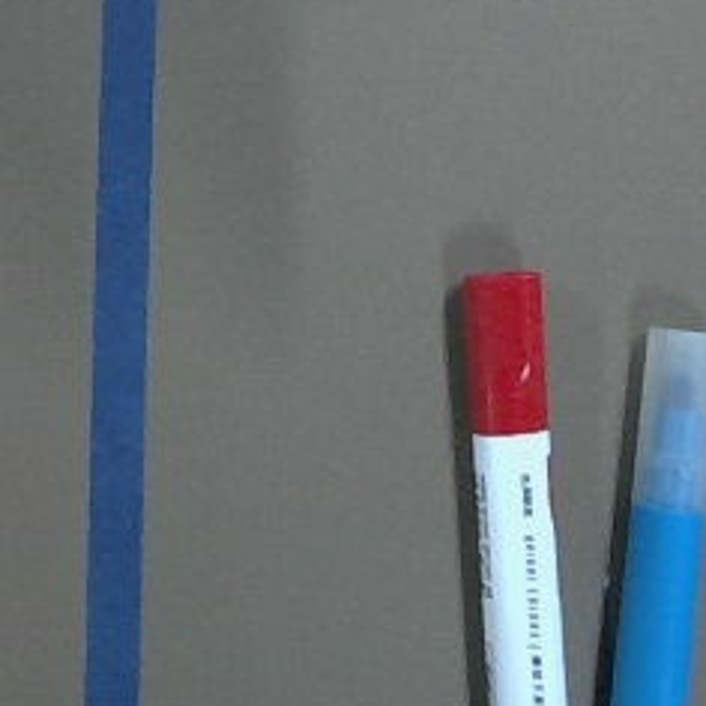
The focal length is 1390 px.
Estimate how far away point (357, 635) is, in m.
0.27
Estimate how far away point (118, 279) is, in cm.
26.6
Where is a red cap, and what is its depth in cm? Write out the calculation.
Location: (510, 297)
Edge pixels: (501, 274), (509, 432)
Size in the image = sqrt((509 - 501)^2 + (432 - 274)^2) = 158 px
Physical size ≈ 3.0 cm
Depth = focal length * physical size / size in the image = 1390 * 3.0 / 158 = 26.4 cm
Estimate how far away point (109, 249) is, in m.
0.27
